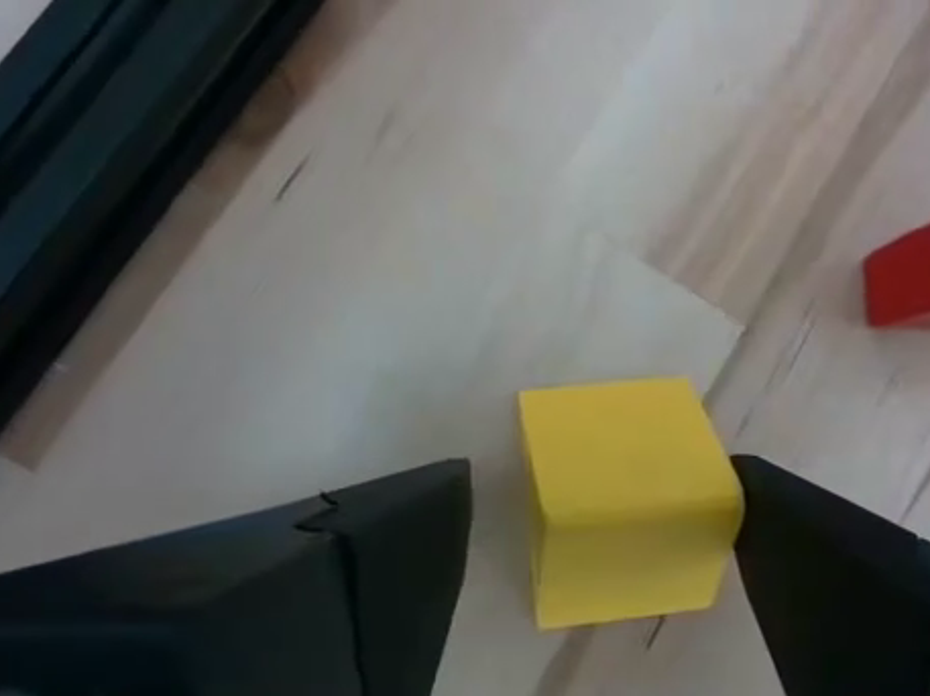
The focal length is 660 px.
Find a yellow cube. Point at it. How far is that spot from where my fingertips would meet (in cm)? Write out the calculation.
Where the fingertips would meet: pixel (597, 488), depth: about 11.0 cm
Yellow cube: pixel (625, 495), depth: about 9.1 cm
Ahead = object depth - fingertip depth = 9.1 - 11.0 = -1.9 cm
Right of the fingertips: about 0.2 cm
Down from the fingertips: about -0.2 cm
Distance = sqrt(ahead^2 + right^2 + down^2) = sqrt((-1.9)^2 + 0.2^2 + (-0.2)^2) = 1.9 cm
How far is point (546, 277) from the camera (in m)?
0.114
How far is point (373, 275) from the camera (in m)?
0.110
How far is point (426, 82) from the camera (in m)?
0.115
